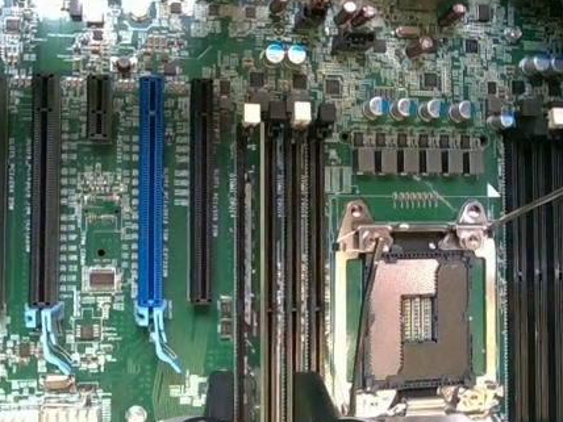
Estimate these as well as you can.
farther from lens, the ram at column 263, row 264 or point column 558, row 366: point column 558, row 366
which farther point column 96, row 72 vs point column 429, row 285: point column 429, row 285
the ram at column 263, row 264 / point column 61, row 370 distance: 4 inches
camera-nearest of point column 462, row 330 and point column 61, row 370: point column 61, row 370
